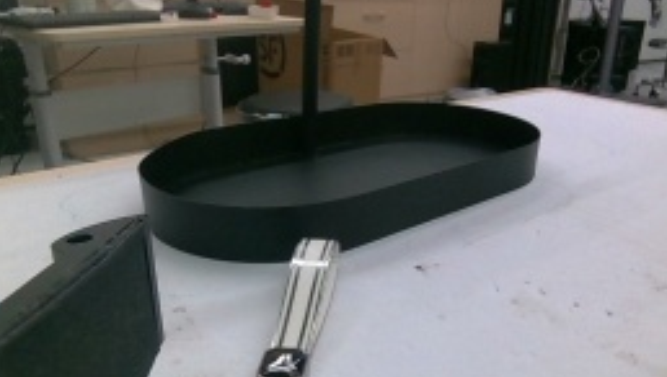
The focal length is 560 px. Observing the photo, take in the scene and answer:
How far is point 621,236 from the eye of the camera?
1.023 ft

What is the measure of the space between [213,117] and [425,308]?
1839mm

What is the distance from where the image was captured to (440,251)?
0.293 metres

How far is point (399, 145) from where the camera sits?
47.7 centimetres

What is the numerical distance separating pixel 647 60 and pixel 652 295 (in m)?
4.365

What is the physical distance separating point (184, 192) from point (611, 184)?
297 mm

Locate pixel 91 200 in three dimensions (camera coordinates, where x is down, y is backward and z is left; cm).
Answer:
(0.8, -36.0, 15.0)

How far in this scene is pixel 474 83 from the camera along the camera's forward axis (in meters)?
3.307

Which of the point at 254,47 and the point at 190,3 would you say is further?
the point at 254,47

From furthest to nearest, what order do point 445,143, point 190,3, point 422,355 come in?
1. point 190,3
2. point 445,143
3. point 422,355

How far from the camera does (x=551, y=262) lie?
28.3 centimetres

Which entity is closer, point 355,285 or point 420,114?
point 355,285

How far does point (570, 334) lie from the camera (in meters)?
0.224

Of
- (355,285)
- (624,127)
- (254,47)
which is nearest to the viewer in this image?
(355,285)

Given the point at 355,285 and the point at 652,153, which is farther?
the point at 652,153

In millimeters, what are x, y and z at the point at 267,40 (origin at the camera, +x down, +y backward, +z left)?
(-615, -2379, 269)

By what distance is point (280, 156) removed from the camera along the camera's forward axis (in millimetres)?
431

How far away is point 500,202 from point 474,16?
328.8 cm

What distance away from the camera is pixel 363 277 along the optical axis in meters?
0.268

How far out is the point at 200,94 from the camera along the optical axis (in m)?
2.011

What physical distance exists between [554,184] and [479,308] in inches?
7.26

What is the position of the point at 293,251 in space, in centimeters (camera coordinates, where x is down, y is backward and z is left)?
(3.2, -28.1, 2.0)

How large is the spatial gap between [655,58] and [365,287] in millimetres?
4456
